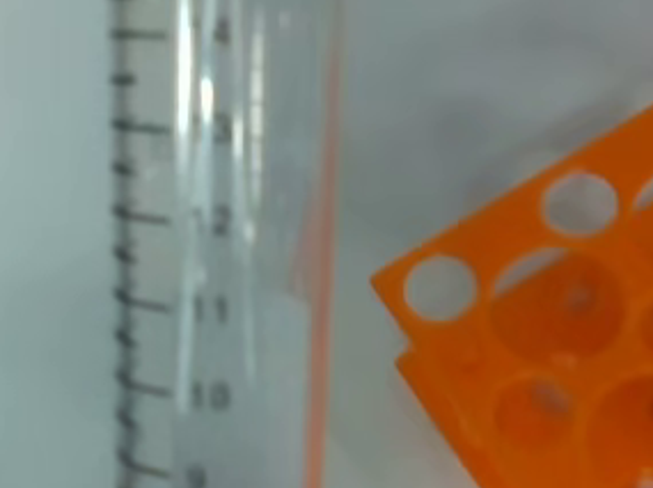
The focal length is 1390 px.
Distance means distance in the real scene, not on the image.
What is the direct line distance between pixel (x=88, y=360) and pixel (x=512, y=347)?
They're about 11.8 centimetres apart.
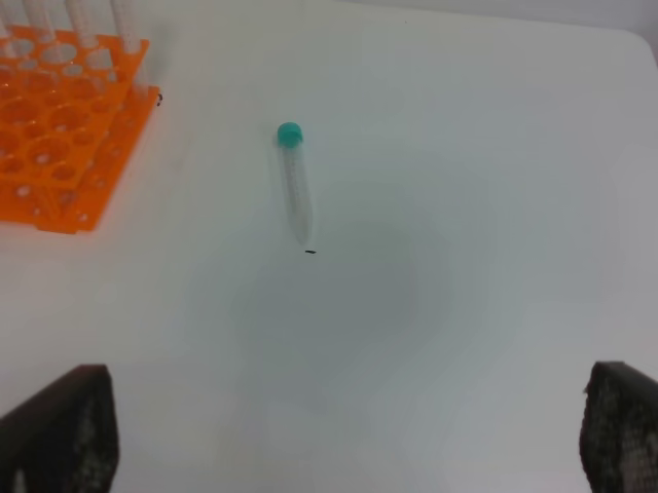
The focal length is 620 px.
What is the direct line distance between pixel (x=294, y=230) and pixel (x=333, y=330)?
They're about 9.4 centimetres apart.
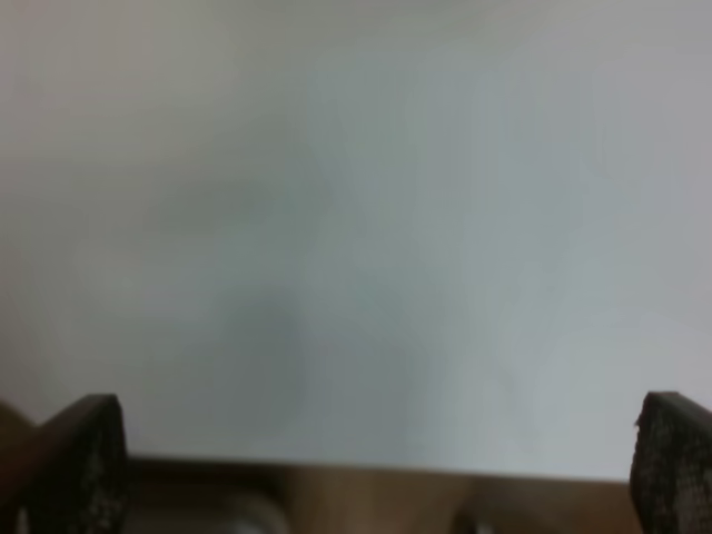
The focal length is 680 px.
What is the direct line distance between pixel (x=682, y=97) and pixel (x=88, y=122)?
They're about 29.6 centimetres apart.
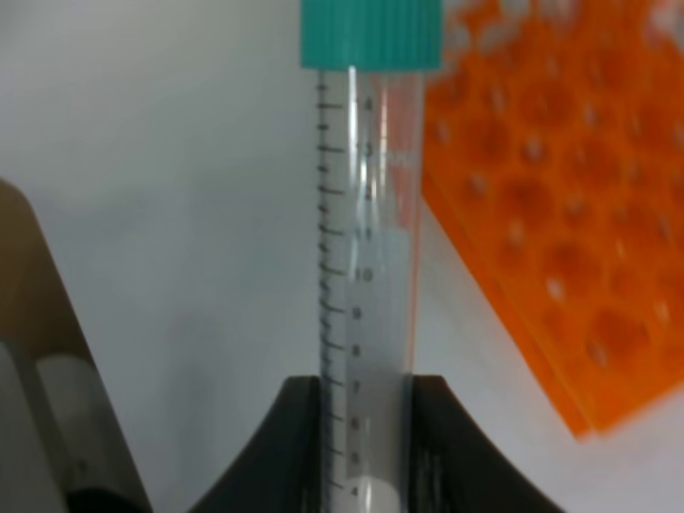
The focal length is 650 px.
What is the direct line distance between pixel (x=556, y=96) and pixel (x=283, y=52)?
They're about 16.2 centimetres apart.
